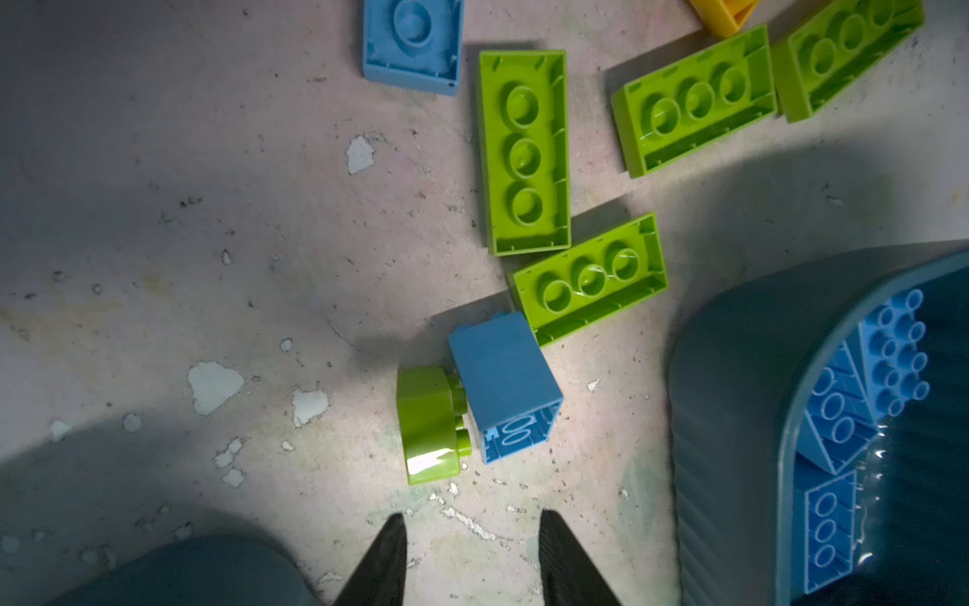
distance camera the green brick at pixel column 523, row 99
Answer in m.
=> It's roughly 0.13m from the lens.
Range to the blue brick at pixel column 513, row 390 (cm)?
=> The depth is 12cm.
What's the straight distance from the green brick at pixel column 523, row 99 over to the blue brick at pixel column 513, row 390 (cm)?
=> Straight line: 10cm.
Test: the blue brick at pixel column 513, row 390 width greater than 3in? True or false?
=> false
